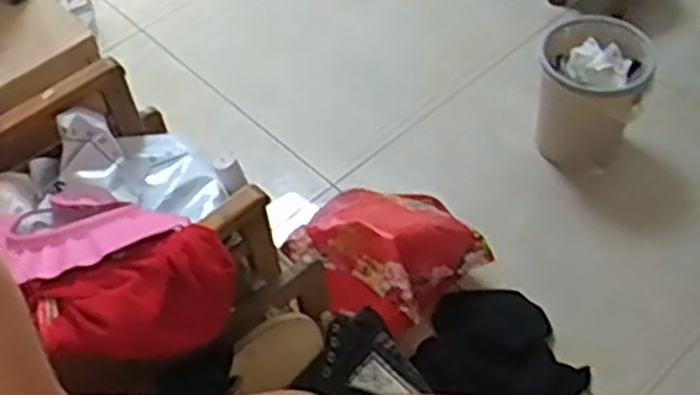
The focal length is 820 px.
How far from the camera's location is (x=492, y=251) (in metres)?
1.70

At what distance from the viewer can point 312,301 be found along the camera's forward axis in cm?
120.5

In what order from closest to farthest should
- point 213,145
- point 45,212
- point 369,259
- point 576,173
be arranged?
point 45,212, point 369,259, point 576,173, point 213,145

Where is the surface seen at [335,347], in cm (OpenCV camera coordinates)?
(-2.0, 21.5, 116.8)

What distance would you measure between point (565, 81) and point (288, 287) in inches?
35.83

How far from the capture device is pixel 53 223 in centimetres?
112.3

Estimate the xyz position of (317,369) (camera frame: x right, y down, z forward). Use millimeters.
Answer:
(-46, 241, 1140)

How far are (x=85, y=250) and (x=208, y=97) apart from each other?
128.7cm

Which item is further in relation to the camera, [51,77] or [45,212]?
[51,77]

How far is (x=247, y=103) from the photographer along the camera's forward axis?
101.01 inches

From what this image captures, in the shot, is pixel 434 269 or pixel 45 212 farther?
pixel 434 269

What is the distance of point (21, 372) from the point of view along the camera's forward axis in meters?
0.16

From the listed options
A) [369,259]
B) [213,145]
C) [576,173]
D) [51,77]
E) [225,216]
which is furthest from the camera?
[213,145]

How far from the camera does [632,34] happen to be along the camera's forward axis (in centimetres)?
179.5

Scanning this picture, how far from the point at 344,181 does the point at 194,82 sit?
19.76 inches

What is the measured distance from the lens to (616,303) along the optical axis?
175.7 centimetres

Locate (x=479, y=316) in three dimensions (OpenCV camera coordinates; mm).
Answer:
(260, 239, 1641)

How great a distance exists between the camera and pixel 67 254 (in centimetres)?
91.5

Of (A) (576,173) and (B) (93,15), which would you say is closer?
(A) (576,173)

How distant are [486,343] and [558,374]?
0.15m

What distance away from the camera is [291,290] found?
1.16 m

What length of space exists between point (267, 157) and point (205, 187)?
82.7 cm

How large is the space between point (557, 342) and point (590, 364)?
0.07 meters
